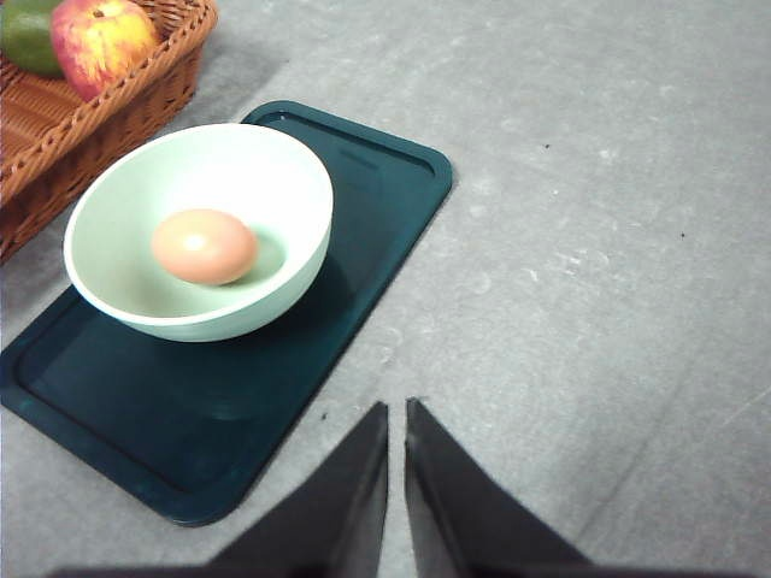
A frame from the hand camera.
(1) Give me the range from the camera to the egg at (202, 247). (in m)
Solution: 0.281
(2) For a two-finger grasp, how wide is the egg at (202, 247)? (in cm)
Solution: 5.4
